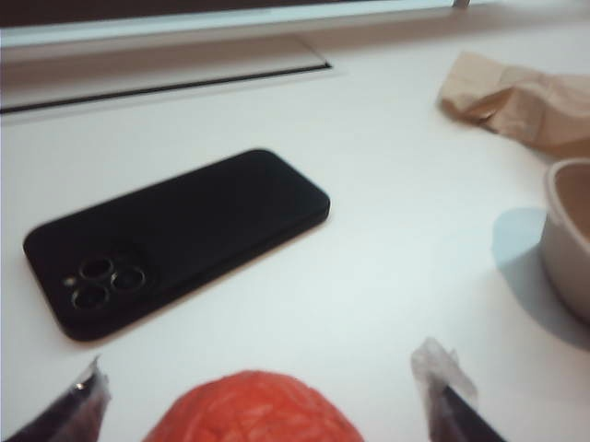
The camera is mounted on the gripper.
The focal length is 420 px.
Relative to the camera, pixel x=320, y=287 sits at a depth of 22.5 cm.
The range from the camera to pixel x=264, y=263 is 23.5 cm.
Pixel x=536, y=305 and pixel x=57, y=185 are 29.5 cm apart.
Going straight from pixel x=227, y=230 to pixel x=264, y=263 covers 2.8 cm.
